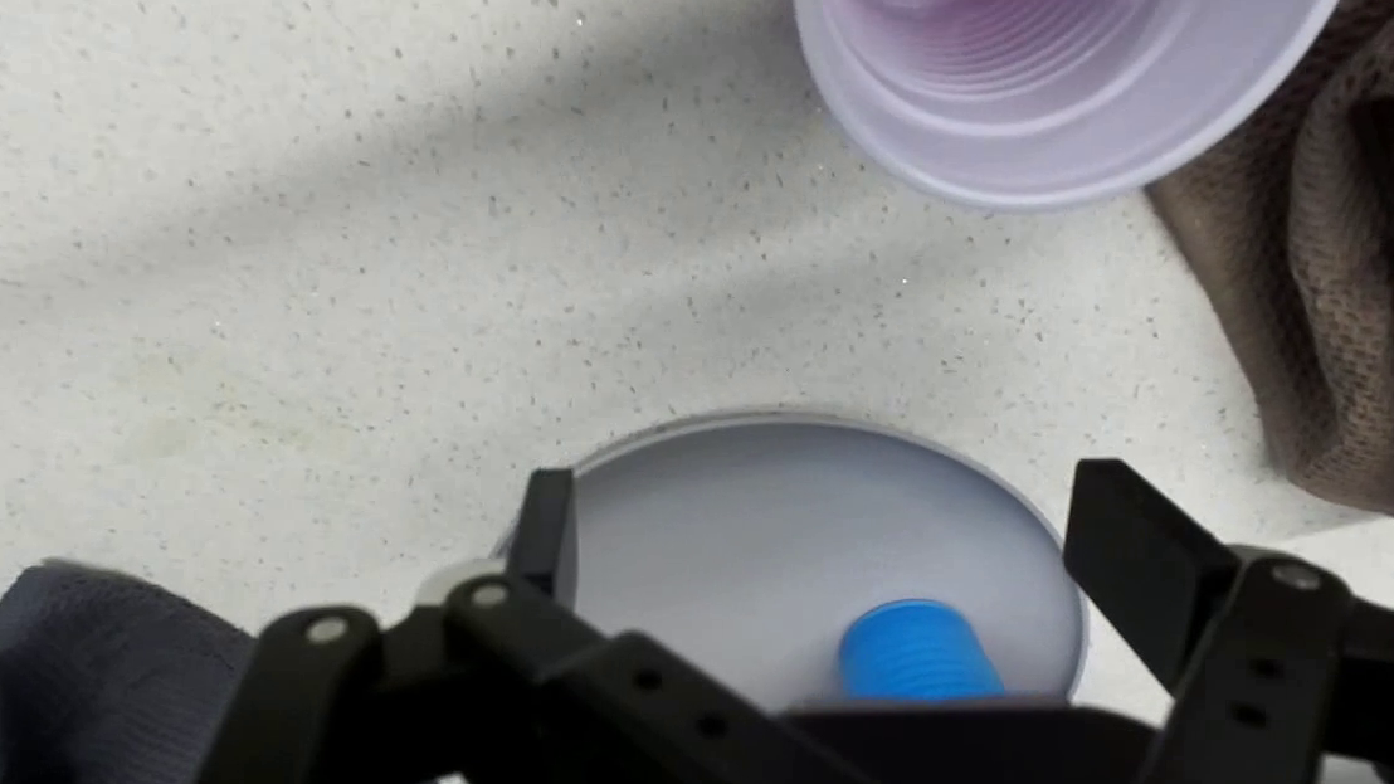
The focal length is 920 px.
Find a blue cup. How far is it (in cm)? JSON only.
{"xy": [919, 653], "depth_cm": 36.5}
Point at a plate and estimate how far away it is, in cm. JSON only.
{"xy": [717, 548], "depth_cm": 38.0}
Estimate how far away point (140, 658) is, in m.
0.423
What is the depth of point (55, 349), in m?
0.342
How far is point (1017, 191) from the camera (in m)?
0.177
